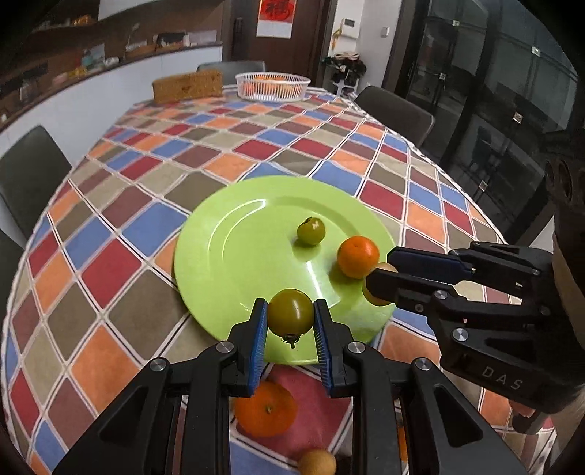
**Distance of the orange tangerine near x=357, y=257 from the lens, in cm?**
It's 18.9 cm away.

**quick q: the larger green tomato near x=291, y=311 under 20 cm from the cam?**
yes

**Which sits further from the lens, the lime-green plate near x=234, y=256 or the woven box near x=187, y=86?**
The woven box sits farther back.

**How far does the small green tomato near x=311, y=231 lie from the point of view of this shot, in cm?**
Estimated at 21.5 cm.

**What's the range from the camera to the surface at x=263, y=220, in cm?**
That's 24.3 cm.

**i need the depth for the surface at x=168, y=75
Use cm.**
Close to 111.7 cm.

